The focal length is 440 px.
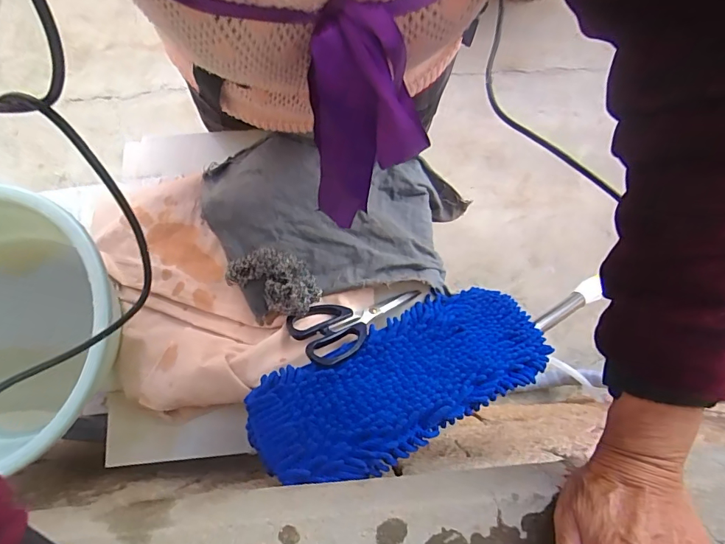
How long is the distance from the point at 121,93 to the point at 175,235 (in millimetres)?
1128

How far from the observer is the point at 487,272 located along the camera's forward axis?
4.069 ft

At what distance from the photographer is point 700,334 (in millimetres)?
246

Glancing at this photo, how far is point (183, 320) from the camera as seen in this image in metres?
0.57

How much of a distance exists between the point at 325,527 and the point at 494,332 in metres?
0.35

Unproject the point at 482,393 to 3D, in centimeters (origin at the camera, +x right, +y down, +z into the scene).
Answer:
(14.3, 14.4, 52.3)

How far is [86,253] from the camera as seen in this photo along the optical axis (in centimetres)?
50.0

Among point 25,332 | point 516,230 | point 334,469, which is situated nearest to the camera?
point 334,469

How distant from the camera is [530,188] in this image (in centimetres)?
129.4

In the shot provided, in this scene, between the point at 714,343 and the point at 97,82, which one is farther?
the point at 97,82

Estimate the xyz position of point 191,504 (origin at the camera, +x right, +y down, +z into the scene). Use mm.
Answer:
(-132, 178, 339)

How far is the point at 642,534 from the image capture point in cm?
26.1

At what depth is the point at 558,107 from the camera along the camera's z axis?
4.545ft

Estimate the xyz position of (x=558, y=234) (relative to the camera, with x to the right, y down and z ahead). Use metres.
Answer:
(0.542, -0.105, 1.218)

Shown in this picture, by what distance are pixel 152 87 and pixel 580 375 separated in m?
1.55

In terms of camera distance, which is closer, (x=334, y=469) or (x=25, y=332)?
(x=334, y=469)

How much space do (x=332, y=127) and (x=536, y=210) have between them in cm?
111.0

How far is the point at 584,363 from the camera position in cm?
108.6

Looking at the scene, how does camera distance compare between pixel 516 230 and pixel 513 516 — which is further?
pixel 516 230

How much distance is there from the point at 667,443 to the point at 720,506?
0.254ft

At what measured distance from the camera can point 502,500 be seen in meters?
0.31

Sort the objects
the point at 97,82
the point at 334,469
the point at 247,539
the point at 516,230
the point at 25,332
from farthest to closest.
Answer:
the point at 97,82 > the point at 516,230 > the point at 25,332 > the point at 334,469 > the point at 247,539

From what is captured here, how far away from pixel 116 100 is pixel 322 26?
148.4 centimetres
